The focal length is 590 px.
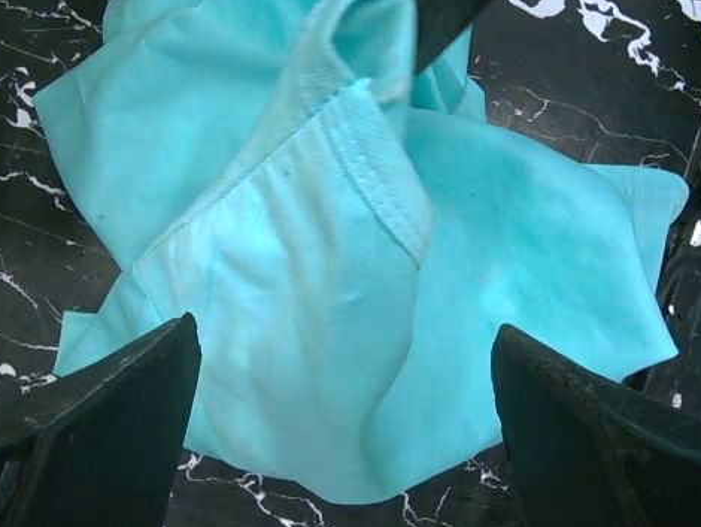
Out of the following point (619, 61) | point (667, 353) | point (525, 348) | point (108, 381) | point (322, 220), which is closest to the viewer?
point (108, 381)

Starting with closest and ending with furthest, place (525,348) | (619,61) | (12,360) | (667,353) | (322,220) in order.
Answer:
(525,348) < (322,220) < (667,353) < (12,360) < (619,61)

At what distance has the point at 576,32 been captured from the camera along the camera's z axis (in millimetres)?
322

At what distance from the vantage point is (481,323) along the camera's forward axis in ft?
0.911

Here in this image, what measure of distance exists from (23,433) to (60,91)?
0.227 m

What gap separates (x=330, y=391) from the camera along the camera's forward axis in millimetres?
165

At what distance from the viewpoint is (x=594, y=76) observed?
32.3cm

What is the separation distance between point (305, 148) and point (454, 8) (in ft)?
0.149

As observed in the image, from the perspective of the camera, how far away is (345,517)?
0.302 m

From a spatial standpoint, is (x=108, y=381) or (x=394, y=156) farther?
(x=394, y=156)

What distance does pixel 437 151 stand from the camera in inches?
10.90

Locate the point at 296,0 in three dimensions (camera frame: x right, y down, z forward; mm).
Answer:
(-24, -114, 252)

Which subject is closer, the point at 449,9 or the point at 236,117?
the point at 449,9

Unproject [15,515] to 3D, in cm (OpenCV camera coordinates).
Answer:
(-4.1, 3.1, 7.0)

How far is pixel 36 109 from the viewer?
0.267 meters

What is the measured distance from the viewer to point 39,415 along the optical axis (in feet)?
0.279

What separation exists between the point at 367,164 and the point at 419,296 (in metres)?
0.138

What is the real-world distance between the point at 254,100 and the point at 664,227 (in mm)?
214

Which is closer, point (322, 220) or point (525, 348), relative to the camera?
point (525, 348)

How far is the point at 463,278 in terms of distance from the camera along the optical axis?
10.90 inches

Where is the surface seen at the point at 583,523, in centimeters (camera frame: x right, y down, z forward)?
(3.6, 4.0, 9.0)

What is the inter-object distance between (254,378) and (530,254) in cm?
15.2

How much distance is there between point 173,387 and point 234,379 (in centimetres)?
6.5
